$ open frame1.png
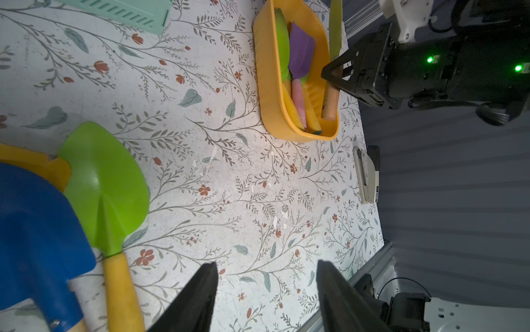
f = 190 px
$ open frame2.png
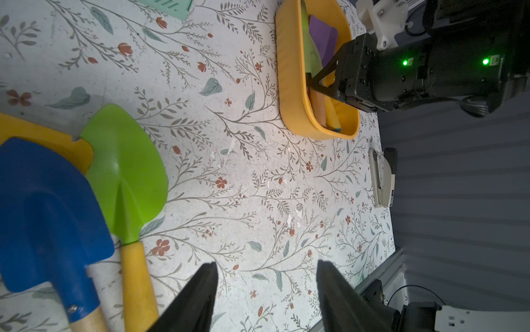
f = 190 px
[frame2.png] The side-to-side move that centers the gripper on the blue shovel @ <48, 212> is fifteen centimetres left.
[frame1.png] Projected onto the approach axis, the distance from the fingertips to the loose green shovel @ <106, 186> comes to eight centimetres.
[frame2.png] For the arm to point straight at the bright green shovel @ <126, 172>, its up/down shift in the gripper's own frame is one centimetre up.
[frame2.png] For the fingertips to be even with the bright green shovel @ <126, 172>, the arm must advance eight centimetres.
